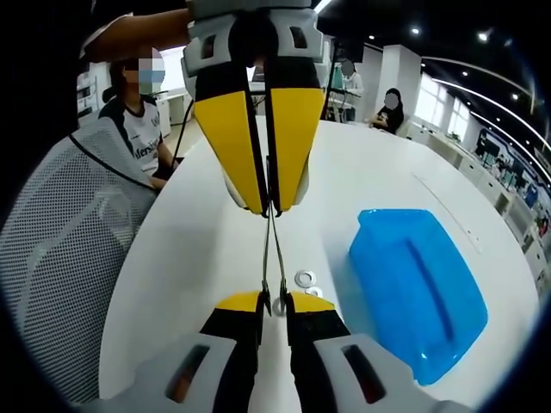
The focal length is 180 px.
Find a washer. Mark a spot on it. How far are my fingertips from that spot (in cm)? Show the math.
Where the fingertips would meet: at (282, 293), depth: about 12.5 cm
Washer: at (303, 274), depth: about 16.6 cm
Ahead = object depth - fingertip depth = 16.6 - 12.5 = 4.1 cm
Right of the fingertips: about 2.1 cm
Down from the fingertips: about 0.0 cm
Straight-line distance = sqrt(ahead^2 + right^2 + down^2) = sqrt(4.1^2 + 2.1^2 + 0.0^2) = 4.6 cm
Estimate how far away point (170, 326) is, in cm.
11.1
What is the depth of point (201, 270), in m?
0.16
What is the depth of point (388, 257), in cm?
18.1
